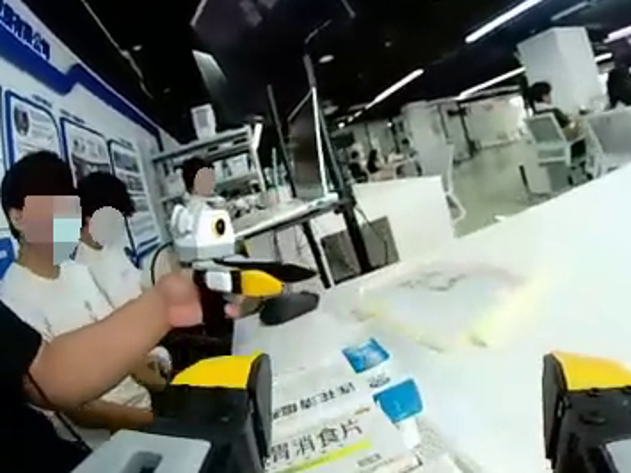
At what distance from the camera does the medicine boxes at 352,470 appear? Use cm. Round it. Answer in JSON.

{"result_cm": 16}

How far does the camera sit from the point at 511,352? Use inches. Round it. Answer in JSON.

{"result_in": 11}

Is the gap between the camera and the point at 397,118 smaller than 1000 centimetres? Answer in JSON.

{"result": true}

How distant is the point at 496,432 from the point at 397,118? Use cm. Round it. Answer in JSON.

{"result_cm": 509}

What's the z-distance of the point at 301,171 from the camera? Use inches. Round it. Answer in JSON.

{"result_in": 39}

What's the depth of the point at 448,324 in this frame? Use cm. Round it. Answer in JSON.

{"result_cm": 36}

